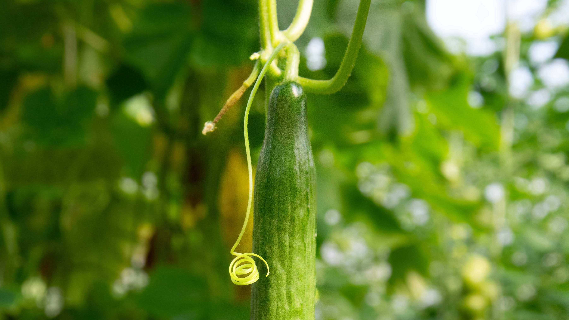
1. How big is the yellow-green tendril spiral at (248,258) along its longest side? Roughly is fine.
I'd guess 12 cm.
